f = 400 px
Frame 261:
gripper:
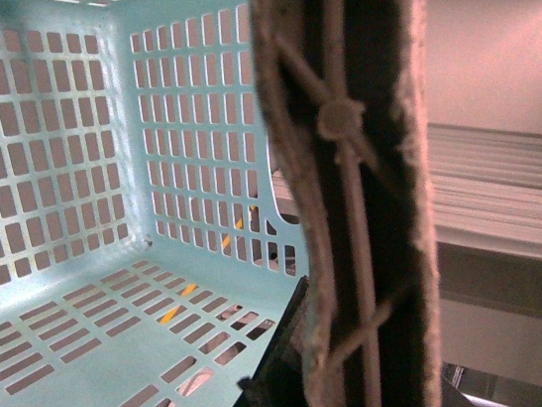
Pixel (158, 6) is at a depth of 28 cm.
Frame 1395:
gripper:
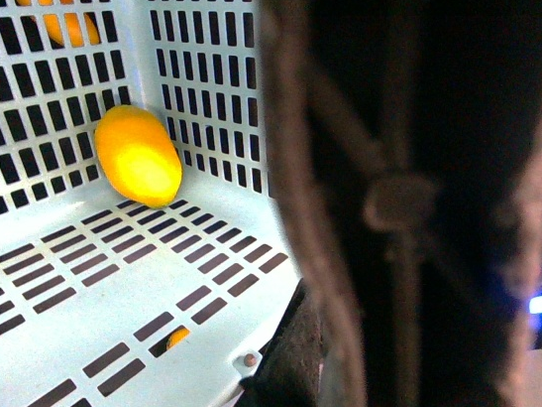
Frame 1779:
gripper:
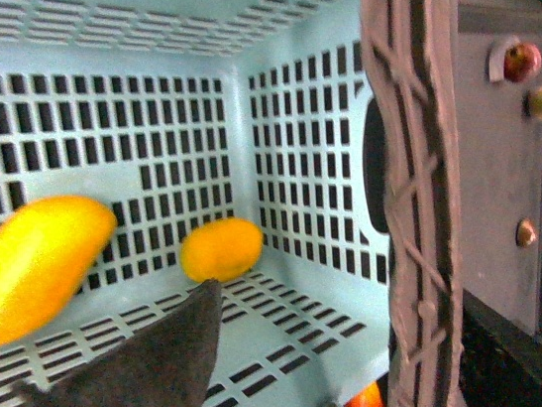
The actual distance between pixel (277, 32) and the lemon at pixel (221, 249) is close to 19 cm.
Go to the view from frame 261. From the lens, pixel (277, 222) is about 28 cm away.
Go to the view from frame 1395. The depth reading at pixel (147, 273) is 27 cm.
